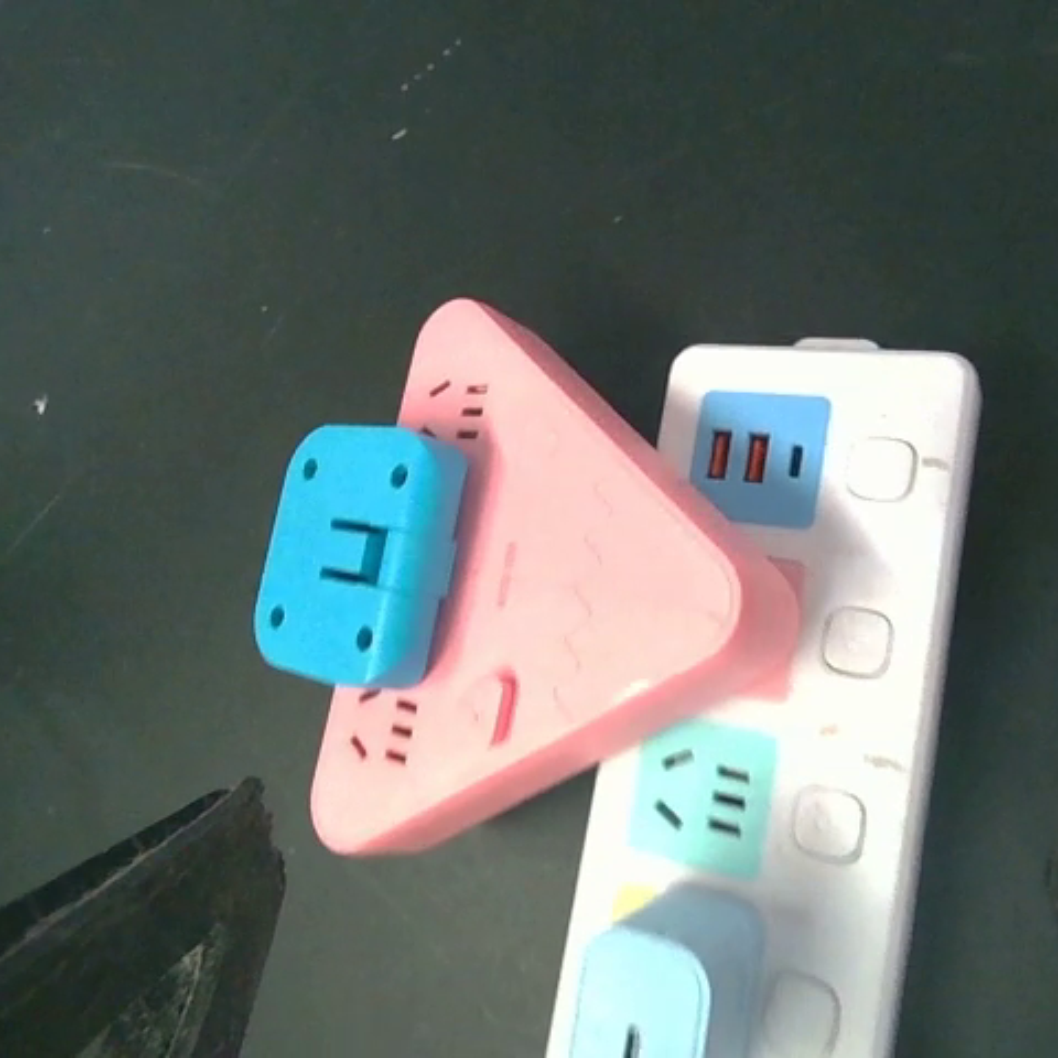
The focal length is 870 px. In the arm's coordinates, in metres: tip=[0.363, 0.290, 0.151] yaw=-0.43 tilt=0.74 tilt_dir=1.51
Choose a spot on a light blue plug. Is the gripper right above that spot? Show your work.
Light blue plug: pixel (671, 979)
Where the gripper would land: (817, 781)
Offset right in the picture ≈ -0.023 m
Offset up in the picture ≈ -0.035 m
Picture right, in the arm's axes = (cos(yaw), sin(yaw)) = (cos(-0.43), sin(-0.43)) = (0.909, -0.417)
Picture up, in the arm's axes = (-sin(yaw), cos(yaw)) = (0.417, 0.909)
Move = offset right · picture right + offset up · picture up = -0.023 · (0.909, -0.417) + (-0.035) · (0.417, 0.909) = (-0.036, -0.022) m
New position = tip + move = (0.363, 0.290) + (-0.036, -0.022) = (0.327, 0.268) m
Length of the move = √((-0.036)² + (-0.022)²) = 0.042 m
Lined up (within 0.02 m)? 0.042 ≥ 0.02, so no
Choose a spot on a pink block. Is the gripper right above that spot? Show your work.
Pink block: pixel (611, 607)
Where the gripper would land: (817, 781)
Offset right in the picture ≈ -0.037 m
Offset up in the picture ≈ 0.038 m
Picture right, in the arm's axes = (cos(yaw), sin(yaw)) = (cos(-0.43), sin(-0.43)) = (0.909, -0.417)
Picture up, in the arm's axes = (-sin(yaw), cos(yaw)) = (0.417, 0.909)
Move = offset right · picture right + offset up · picture up = -0.037 · (0.909, -0.417) + 0.038 · (0.417, 0.909) = (-0.018, 0.050) m
New position = tip + move = (0.363, 0.290) + (-0.018, 0.050) = (0.345, 0.340) m
Length of the move = √((-0.018)² + 0.050²) = 0.053 m
Lined up (within 0.02 m)? 0.053 ≥ 0.02, so no
